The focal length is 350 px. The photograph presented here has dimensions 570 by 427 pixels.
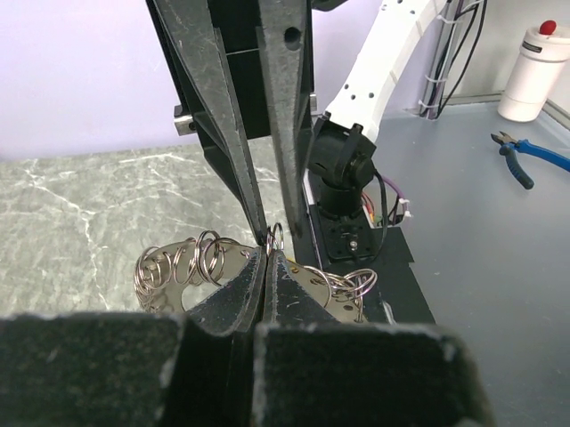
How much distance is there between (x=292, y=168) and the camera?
0.458 feet

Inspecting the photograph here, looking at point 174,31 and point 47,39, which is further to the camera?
point 47,39

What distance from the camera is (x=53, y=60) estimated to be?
0.613 metres

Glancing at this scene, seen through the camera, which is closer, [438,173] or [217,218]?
[217,218]

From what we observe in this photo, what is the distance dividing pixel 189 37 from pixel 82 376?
0.432 ft

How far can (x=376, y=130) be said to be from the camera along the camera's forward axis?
43.3 cm

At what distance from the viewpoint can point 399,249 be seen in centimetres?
48.3

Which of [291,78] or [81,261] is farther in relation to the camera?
[81,261]

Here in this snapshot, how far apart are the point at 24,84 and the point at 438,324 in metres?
0.789

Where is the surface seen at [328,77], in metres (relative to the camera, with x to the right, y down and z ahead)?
(0.089, -0.278, 0.699)

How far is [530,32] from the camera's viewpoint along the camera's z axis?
622 mm

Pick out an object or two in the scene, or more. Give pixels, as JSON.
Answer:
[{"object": "keyring", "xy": [274, 237]}]

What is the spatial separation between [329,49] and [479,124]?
340mm

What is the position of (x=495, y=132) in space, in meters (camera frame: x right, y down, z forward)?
(0.416, -0.164, 0.678)

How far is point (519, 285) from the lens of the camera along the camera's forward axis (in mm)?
434

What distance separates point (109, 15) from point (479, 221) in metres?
0.677

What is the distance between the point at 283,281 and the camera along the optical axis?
0.105m

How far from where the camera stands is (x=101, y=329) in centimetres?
3.3
